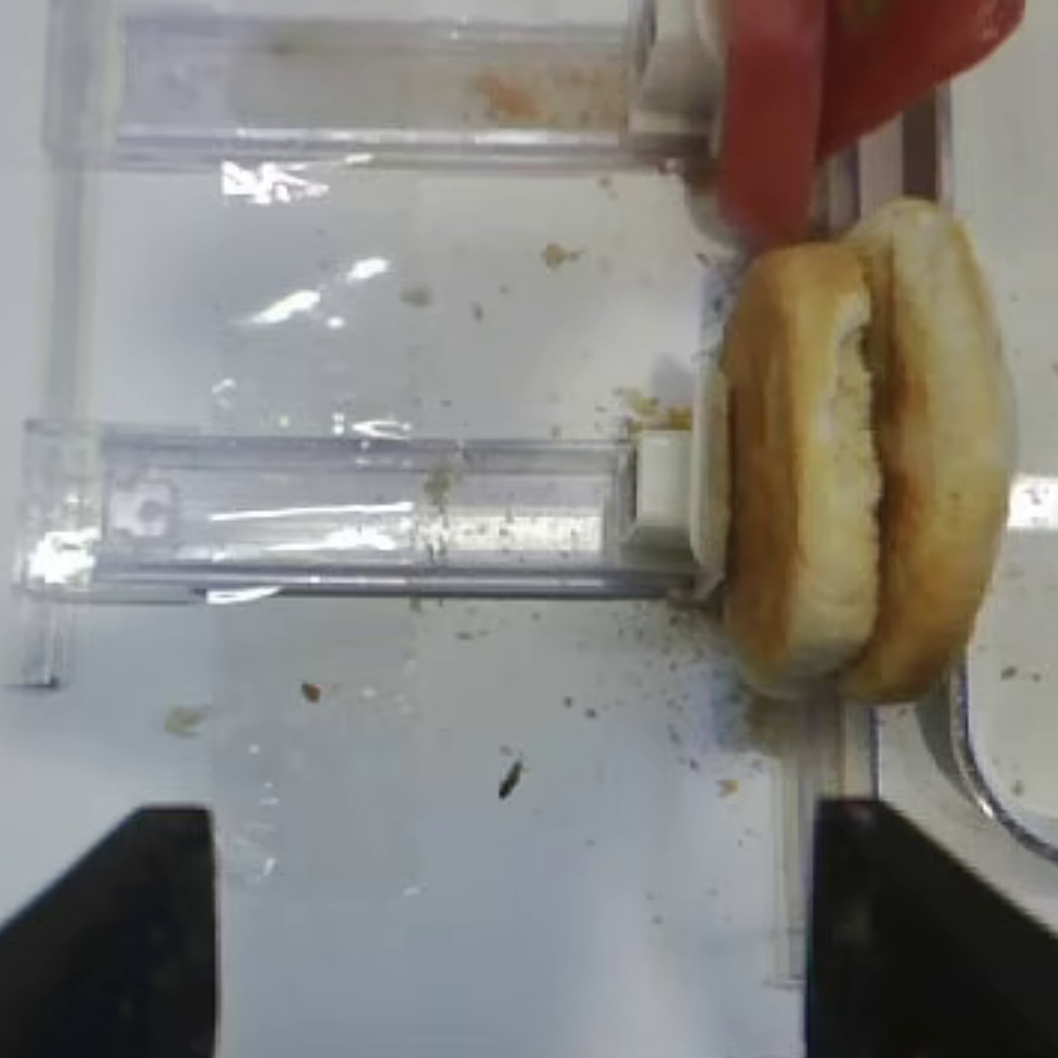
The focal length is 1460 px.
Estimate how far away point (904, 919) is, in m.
0.095
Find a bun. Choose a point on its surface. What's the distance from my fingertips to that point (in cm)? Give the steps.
Where the fingertips would meet: at (515, 905), depth ≈ 12.1 cm
Bun: at (802, 554), depth ≈ 24.7 cm
Forward = object depth - fingertip depth = 24.7 - 12.1 = 12.6 cm
Right of the fingertips ≈ 4.9 cm
Down from the fingertips ≈ -3.0 cm
Distance = √(forward² + right² + down²) = √(12.6² + 4.9² + (-3.0)²) = 13.8 cm
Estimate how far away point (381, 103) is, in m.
0.343
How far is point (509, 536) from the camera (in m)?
0.327
